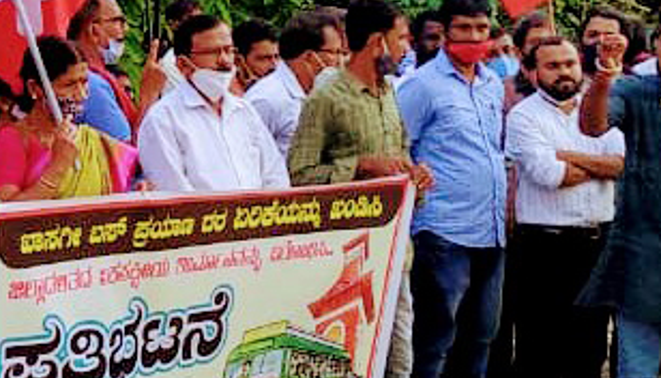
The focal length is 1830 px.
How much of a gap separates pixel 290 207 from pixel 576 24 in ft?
29.2

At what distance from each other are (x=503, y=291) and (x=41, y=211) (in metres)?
3.37

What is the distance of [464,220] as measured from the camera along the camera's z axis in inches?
295

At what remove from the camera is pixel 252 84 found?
8.78 m

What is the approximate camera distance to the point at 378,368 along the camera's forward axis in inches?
281

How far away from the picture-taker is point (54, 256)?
563 cm

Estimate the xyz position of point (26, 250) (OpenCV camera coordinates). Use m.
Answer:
(-0.92, 0.18, 5.52)

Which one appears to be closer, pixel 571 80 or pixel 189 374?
pixel 189 374

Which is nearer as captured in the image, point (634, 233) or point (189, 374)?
point (189, 374)

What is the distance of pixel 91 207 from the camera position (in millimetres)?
5692

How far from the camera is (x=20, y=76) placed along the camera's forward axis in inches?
244

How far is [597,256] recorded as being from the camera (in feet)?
27.2

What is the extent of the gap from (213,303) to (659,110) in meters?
2.16

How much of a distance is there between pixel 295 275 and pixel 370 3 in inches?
48.2

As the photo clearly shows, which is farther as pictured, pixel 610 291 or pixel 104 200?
pixel 610 291

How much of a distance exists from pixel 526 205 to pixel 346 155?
1384 mm

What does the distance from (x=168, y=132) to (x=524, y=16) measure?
3.74m

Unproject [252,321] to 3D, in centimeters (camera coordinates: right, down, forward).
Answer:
(-28, 47, 652)

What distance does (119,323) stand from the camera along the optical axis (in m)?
5.93

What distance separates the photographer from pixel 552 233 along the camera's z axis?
819 cm

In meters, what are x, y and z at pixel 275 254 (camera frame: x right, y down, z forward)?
(-0.20, 0.23, 6.57)
